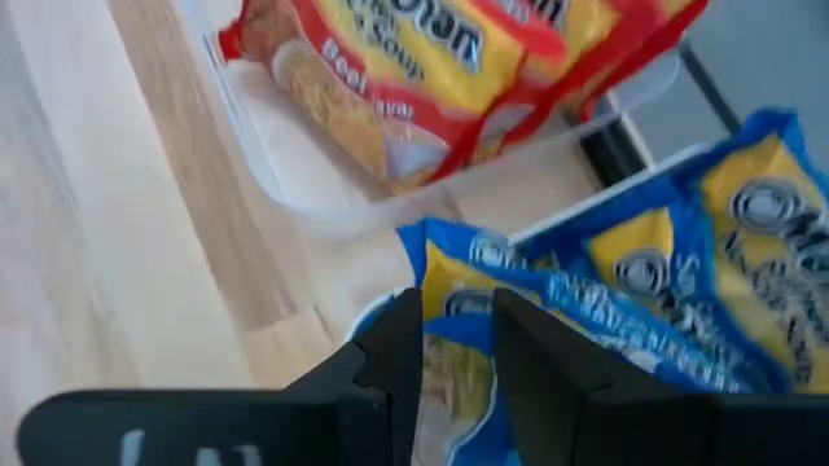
How far ahead along the tool axis is the blue packet at (454,291) from the TCP?
=> 0.9 inches
